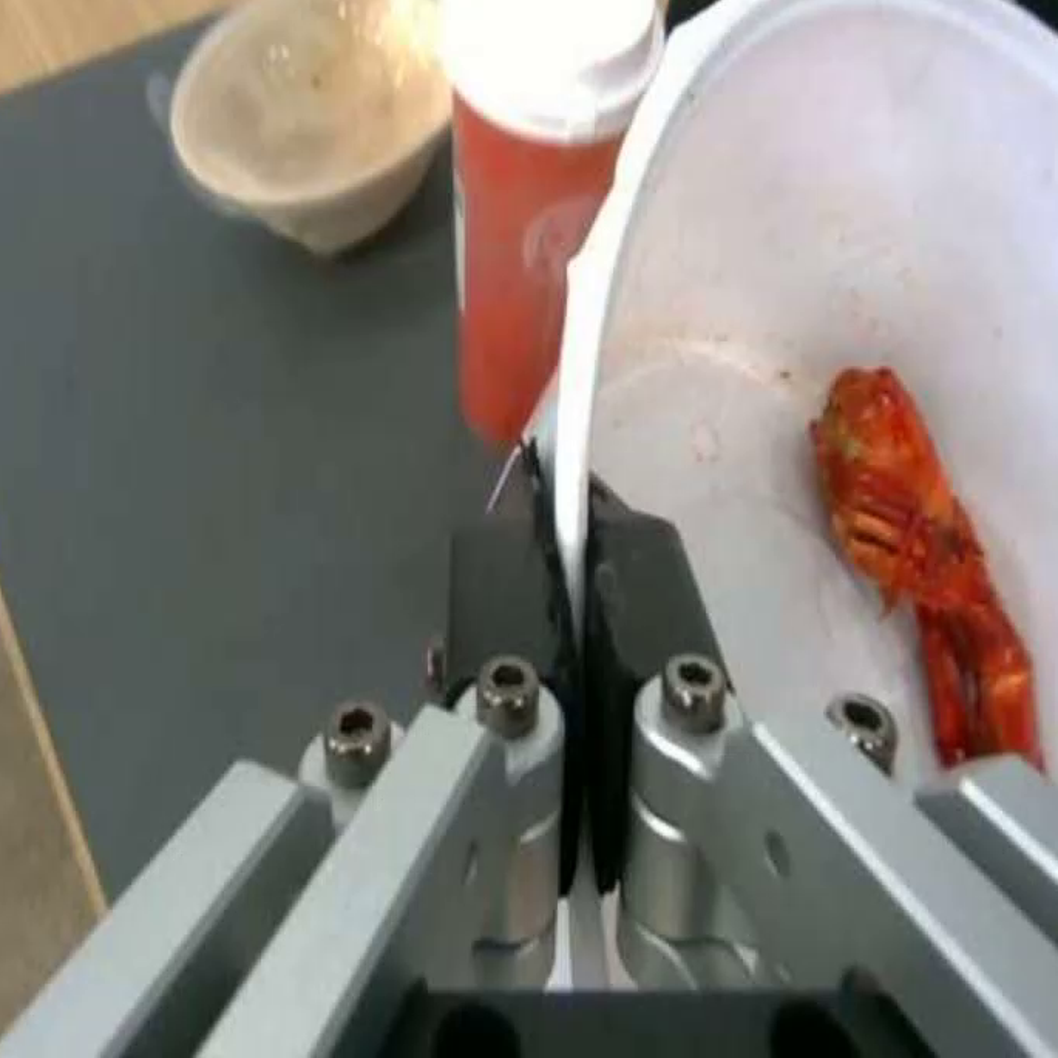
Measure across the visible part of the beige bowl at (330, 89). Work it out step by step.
Actual span ≈ 15.3 cm
Edges: (206, 34), (440, 139)
Span in the image = sqrt((440 - 206)^2 + (139 - 34)^2) = 256 px
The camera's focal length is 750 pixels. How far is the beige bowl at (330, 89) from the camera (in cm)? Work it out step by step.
Depth = focal length * actual span / span in the image = 750 * 15.3 / 256 = 44.8 cm
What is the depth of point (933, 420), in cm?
21.9
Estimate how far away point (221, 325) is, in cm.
44.5
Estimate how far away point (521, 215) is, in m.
0.307
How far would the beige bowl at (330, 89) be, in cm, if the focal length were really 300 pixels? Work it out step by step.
Depth = focal length * actual span / span in the image = 300 * 15.3 / 256 = 17.9 cm
